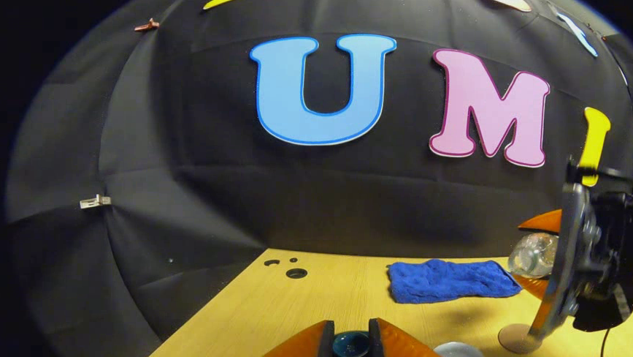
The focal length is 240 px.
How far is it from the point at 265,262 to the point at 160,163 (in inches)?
17.87

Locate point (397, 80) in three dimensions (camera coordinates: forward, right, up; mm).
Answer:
(454, 169, 257)

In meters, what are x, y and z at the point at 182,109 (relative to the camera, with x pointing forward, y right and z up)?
(0.546, -0.379, 0.234)

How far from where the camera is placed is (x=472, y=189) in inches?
19.18

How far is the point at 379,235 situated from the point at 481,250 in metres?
0.332

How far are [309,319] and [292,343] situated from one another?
12.98 inches

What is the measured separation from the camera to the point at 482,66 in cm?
38.7

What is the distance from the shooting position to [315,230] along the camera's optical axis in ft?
2.049

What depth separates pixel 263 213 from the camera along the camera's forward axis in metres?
0.633

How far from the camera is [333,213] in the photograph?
1.942 feet

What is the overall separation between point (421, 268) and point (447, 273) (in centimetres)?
7.0

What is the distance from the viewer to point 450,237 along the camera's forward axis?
21.29 inches

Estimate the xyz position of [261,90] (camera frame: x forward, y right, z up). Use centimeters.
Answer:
(49.9, -13.2, 23.7)

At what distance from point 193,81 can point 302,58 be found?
0.997 feet

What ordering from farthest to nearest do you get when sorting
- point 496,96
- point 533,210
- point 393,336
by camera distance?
point 533,210, point 496,96, point 393,336

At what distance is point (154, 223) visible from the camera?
0.538 m

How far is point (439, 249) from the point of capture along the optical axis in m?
0.561

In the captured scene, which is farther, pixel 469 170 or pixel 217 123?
pixel 217 123

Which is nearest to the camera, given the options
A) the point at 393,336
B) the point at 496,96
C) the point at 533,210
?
the point at 393,336

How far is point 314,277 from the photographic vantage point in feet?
1.726

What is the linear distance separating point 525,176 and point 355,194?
1.571ft

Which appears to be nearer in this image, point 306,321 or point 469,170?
point 306,321

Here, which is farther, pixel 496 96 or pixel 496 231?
pixel 496 231
